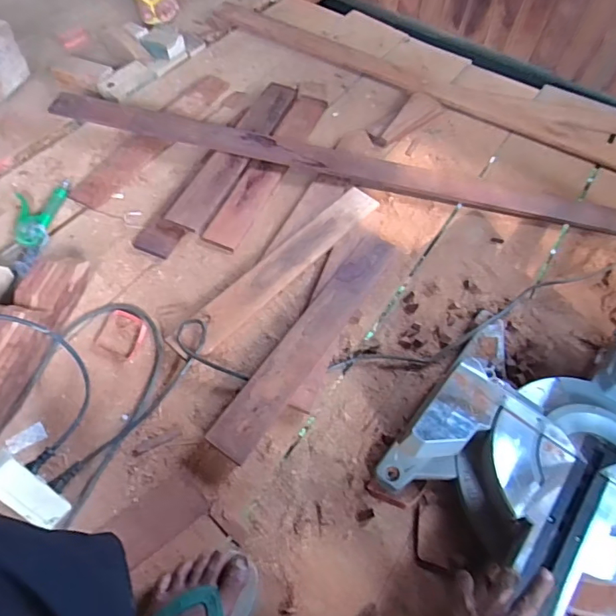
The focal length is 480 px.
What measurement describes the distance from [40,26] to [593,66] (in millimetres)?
1436

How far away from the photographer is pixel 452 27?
1.311 m

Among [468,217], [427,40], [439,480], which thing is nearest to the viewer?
[439,480]

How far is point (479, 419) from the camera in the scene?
64.0 centimetres

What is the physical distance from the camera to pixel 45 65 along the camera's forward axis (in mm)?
1156

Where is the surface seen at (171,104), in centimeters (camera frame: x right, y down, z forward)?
(-30.1, -44.9, 105.4)

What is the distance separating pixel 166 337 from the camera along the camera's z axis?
0.755 m

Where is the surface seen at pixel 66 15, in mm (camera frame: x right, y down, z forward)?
(-641, -775, 1265)

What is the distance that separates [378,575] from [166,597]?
0.255 metres

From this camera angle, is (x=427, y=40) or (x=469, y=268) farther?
(x=427, y=40)

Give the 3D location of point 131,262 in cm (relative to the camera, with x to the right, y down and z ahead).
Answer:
(-31.1, -8.0, 83.8)

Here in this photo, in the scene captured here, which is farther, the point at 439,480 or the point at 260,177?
the point at 260,177

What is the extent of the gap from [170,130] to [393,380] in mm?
683

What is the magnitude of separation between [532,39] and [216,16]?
2.750 feet

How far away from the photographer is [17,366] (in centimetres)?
66.6

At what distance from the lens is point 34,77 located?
3.666 ft

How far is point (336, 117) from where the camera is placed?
3.575ft

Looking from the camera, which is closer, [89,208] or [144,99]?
[89,208]

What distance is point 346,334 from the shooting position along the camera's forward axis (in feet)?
2.535

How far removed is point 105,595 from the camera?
0.430m

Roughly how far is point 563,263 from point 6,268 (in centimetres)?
98.5

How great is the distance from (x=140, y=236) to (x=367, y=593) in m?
0.670

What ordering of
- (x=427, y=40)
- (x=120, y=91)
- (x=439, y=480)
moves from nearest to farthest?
(x=439, y=480), (x=120, y=91), (x=427, y=40)
